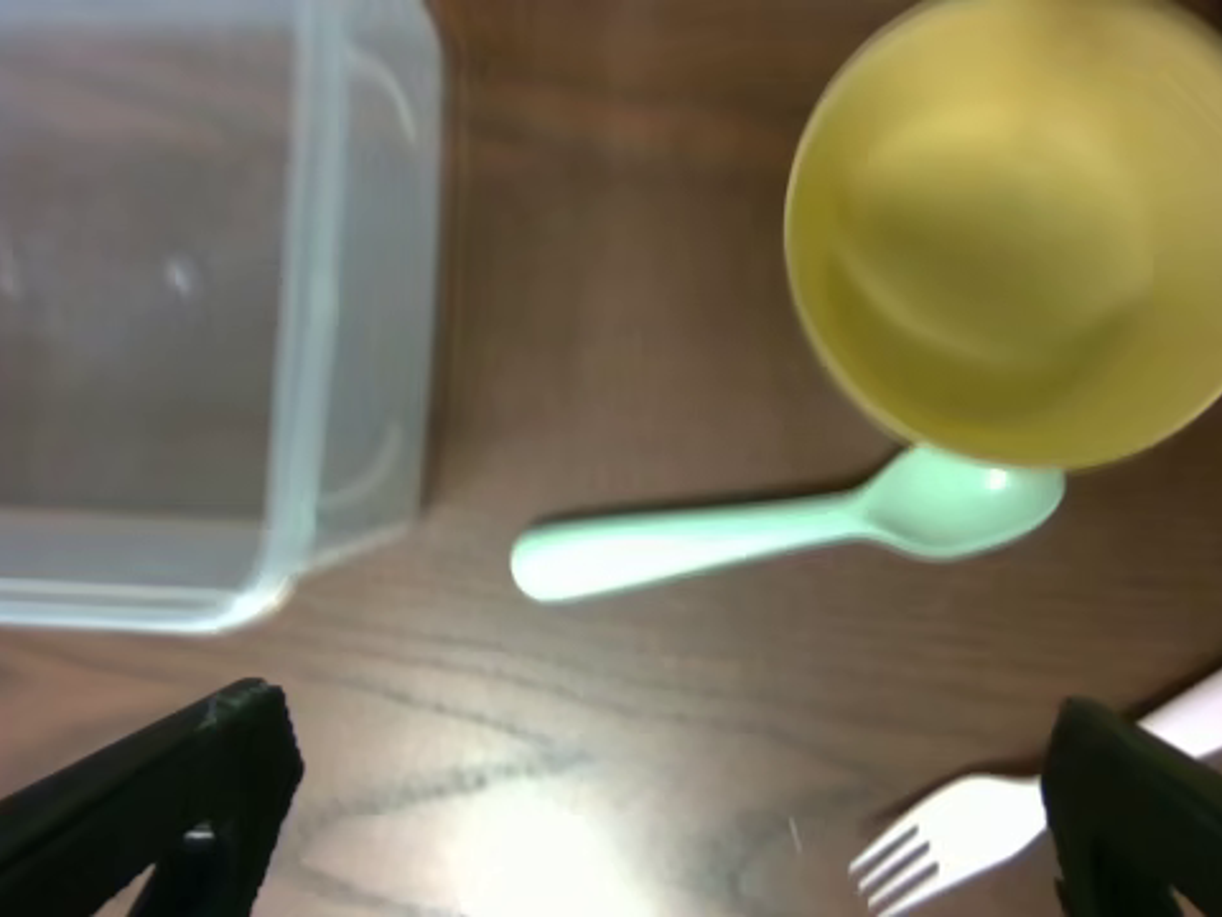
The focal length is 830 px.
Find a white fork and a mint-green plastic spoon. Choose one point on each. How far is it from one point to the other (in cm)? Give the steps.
White fork: at (978, 818), depth ≈ 23.8 cm
Mint-green plastic spoon: at (945, 508), depth ≈ 23.6 cm
Difference in the image plane ≈ 9.1 cm
Depth difference = 23.8 − 23.6 = 0.2 cm
Straight-line distance = √(difference in the image plane² + depth difference²) = √(9.1² + 0.2²) = 9.1 cm
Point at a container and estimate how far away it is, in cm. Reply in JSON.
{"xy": [146, 164], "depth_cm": 26.9}
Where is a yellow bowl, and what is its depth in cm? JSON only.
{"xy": [1039, 220], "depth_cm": 24.1}
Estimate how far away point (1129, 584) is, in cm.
23.9
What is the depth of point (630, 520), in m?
0.250
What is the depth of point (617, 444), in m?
0.254
